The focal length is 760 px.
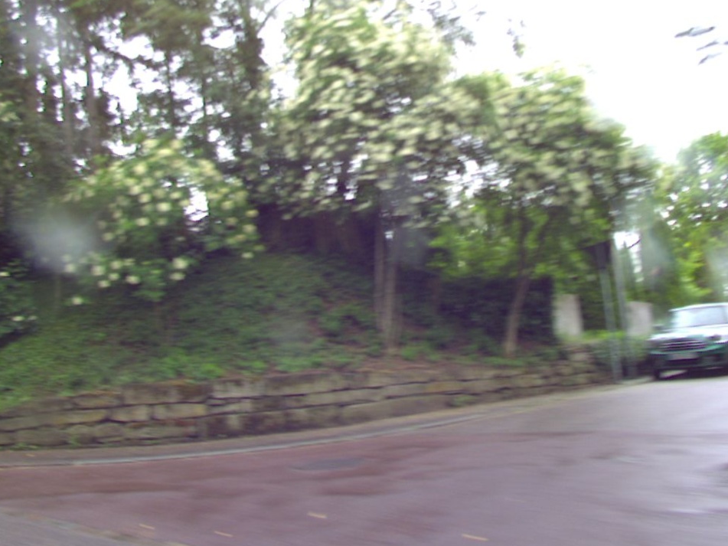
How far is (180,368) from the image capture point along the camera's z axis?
38.5ft

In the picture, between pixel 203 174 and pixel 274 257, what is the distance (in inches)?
157

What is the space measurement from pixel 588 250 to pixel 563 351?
16.5 ft

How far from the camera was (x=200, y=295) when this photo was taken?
45.8ft

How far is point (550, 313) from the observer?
16284 millimetres

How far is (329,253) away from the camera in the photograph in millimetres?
15718

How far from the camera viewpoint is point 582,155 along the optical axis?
14.2 m

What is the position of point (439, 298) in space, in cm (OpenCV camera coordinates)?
(158, 51, 1591)

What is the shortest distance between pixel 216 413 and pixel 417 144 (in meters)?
5.25

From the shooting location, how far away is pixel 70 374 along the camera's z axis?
39.5ft

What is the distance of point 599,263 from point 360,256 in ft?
24.6

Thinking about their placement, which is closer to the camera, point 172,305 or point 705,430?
point 705,430

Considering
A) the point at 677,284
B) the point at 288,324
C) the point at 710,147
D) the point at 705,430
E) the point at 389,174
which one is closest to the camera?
the point at 705,430

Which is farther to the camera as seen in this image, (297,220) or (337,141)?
(297,220)

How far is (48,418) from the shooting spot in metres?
10.8

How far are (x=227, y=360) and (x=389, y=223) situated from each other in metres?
3.87

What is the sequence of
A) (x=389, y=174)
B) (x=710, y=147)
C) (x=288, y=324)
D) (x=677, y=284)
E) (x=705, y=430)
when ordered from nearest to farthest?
(x=705, y=430)
(x=389, y=174)
(x=288, y=324)
(x=677, y=284)
(x=710, y=147)

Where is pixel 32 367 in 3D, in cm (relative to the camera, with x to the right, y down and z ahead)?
(-539, 149, 1243)

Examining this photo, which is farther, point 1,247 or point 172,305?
point 1,247

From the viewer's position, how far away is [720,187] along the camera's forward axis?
42.3 m

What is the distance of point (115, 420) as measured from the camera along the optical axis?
10771 millimetres

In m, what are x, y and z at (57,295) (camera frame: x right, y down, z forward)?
(-5.97, 0.44, 14.93)

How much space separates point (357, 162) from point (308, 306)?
2.97 m
